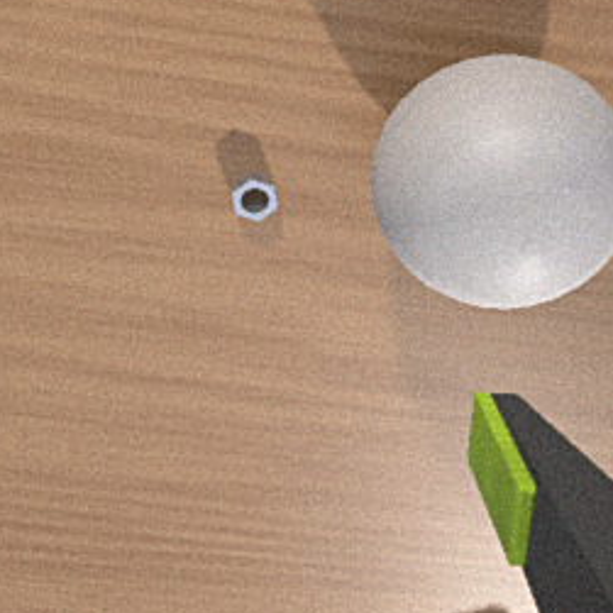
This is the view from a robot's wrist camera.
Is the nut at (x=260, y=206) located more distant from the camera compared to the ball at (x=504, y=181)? yes
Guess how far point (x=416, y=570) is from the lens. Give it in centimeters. Somewhere near 39.3 centimeters.
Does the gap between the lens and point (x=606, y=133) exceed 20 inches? no
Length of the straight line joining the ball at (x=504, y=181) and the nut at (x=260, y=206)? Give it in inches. I get 3.5 inches.
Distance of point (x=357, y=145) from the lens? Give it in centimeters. Its depth is about 28.2 centimeters.
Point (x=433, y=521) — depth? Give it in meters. I'd estimate 0.378 meters.
